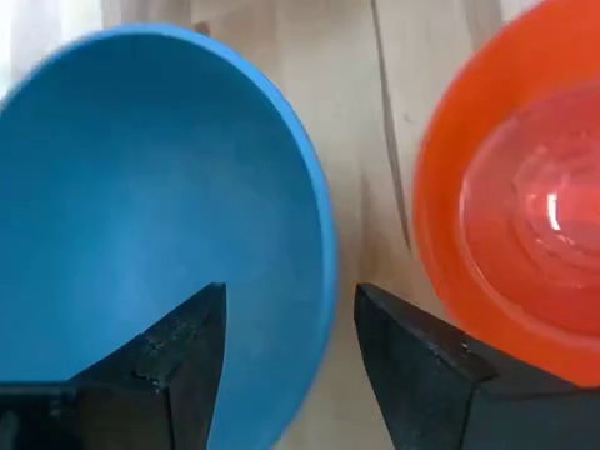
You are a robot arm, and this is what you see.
Q: how far till the fingertips are even with the blue bowl located at <139, 214>
[millimetres] A rough figure will do.
A: The forward offset of the blue bowl located at <139, 214> from the gripper's fingertips along the gripper's pointing direction is 86 mm.
Q: Given the gripper's current pointing direction, how far ahead of the fingertips is the orange bowl located at <539, 225>, in millimetres? A rough figure will do.
A: The gripper's remaining advance to be level with the orange bowl located at <539, 225> is 37 mm.
Q: Find the left/right offset of the orange bowl located at <539, 225> relative to the tips of the gripper. [millimetres] A rough figure will do.
A: The lateral offset of the orange bowl located at <539, 225> from the gripper fingertips is 90 mm to the right.
Q: is the blue bowl located at <139, 214> left of the jaws
A: Yes
Q: What's the tool-frame vertical offset between the gripper's line and the orange bowl located at <539, 225>, in millimetres? A rough figure will do.
A: Looking through the wrist camera, the vertical separation between the gripper's forward line and the orange bowl located at <539, 225> is 8 mm up.
